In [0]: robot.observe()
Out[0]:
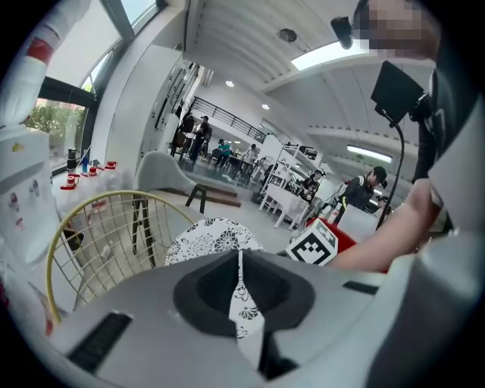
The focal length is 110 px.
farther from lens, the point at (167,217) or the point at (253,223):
point at (253,223)
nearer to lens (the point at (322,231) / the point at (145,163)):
point at (322,231)
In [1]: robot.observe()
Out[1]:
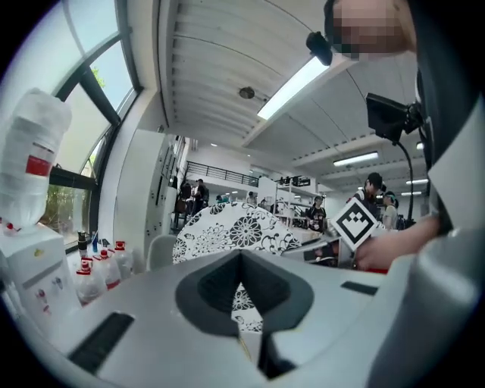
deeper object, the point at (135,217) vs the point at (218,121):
point at (218,121)
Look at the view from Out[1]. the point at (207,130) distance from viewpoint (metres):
2.49
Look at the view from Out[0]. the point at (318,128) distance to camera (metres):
2.72
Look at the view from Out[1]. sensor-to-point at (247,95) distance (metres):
1.19
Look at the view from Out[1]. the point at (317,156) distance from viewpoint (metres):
2.81
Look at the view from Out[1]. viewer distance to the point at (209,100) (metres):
1.66
